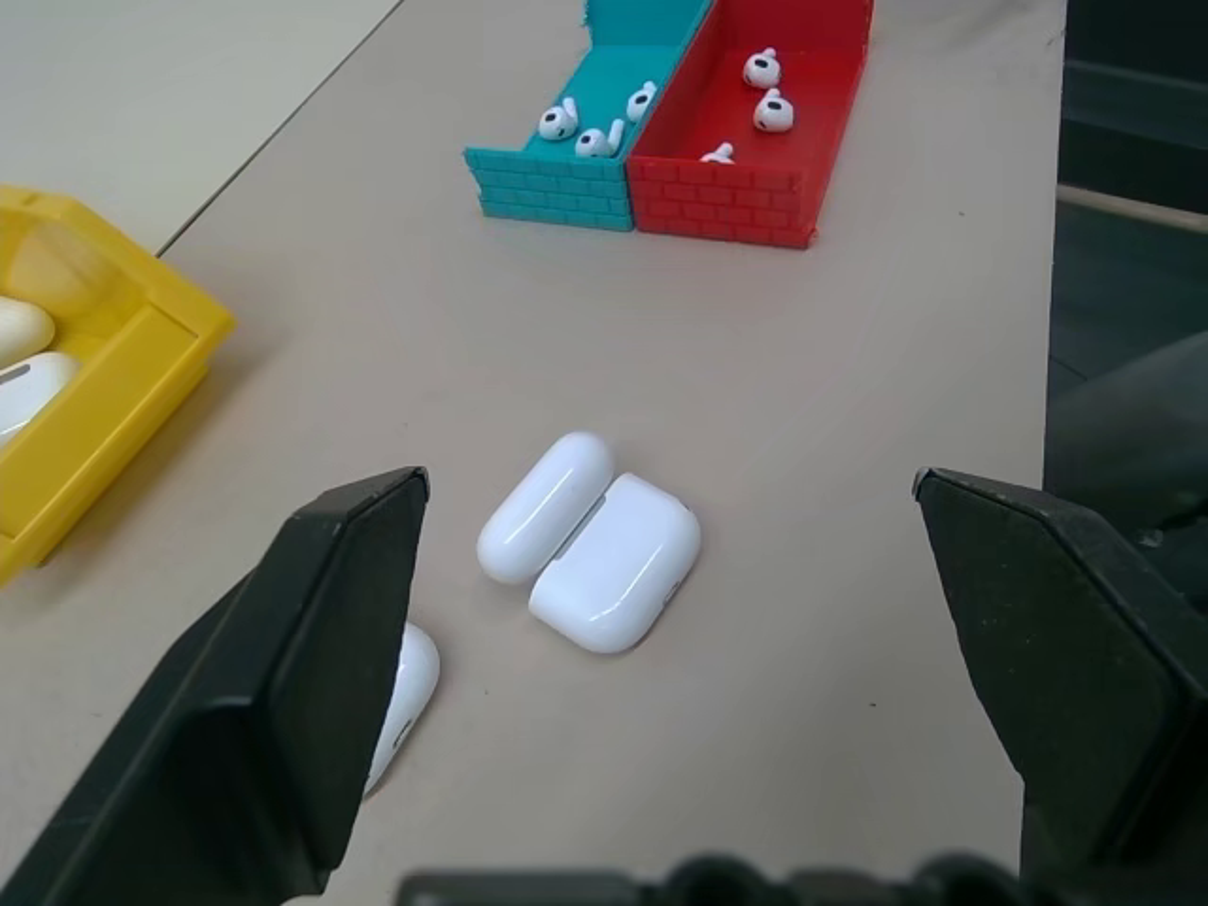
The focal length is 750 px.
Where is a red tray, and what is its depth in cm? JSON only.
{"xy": [761, 199], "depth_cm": 27.2}
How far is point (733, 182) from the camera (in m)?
0.271
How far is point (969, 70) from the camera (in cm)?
32.9
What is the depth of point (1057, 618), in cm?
7.3
